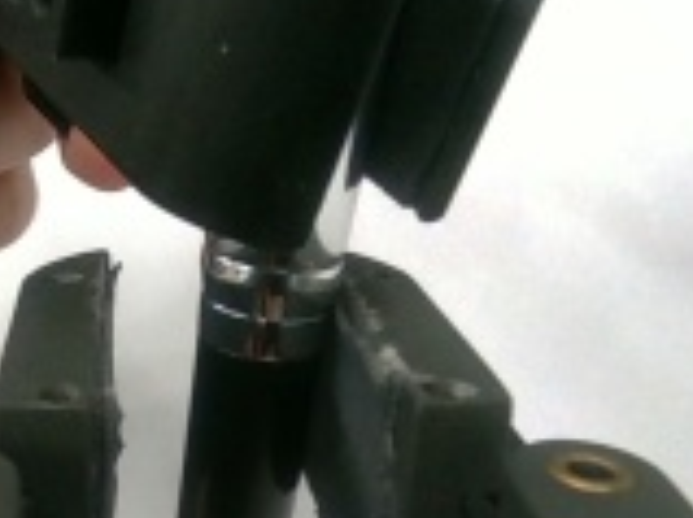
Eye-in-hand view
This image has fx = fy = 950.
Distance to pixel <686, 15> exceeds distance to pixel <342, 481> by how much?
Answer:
around 8.2 inches
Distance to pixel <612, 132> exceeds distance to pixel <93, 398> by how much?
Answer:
around 7.6 inches
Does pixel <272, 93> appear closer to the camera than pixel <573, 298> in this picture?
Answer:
yep
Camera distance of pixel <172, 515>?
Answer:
around 9.1 inches
